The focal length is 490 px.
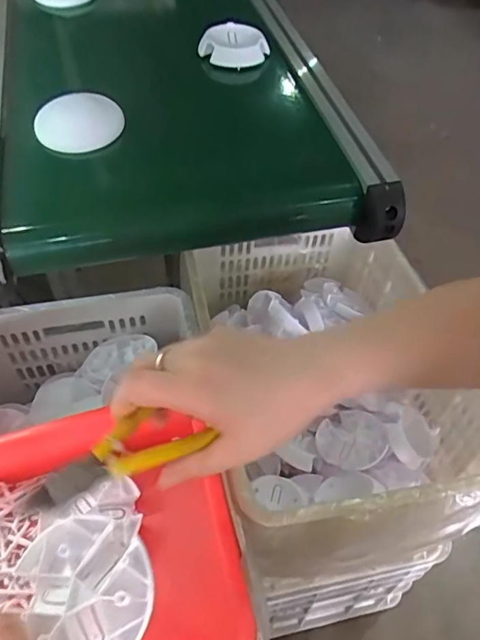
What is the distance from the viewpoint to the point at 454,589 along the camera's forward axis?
104.7 cm

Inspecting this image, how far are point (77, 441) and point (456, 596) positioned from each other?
916mm

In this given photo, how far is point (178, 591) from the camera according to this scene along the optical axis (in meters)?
0.488

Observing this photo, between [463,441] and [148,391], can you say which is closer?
[148,391]

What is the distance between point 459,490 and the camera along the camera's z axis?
0.555 m

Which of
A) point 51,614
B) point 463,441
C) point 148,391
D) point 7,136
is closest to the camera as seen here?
point 148,391

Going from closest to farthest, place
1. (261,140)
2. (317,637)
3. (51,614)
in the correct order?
(51,614) → (317,637) → (261,140)

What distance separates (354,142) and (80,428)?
1.551 ft

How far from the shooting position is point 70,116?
615 millimetres

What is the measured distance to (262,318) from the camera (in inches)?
32.27

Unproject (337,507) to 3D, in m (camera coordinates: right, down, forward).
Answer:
(0.105, 0.202, 0.530)

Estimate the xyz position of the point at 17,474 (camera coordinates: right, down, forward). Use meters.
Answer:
(-0.259, 0.179, 0.571)

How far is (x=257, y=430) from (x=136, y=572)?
6.03 inches

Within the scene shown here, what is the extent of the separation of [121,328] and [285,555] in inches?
16.07

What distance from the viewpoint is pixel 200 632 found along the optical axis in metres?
0.439

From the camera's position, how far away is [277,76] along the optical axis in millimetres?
701

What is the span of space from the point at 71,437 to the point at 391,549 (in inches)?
16.09

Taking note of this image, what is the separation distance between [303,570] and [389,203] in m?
0.454

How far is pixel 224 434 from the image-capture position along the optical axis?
0.300 metres

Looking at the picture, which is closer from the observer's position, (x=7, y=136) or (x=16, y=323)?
(x=7, y=136)

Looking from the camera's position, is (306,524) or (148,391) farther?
(306,524)

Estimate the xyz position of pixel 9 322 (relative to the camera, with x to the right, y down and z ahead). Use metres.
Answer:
(-0.342, 0.004, 0.728)

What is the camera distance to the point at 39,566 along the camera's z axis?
14.16 inches
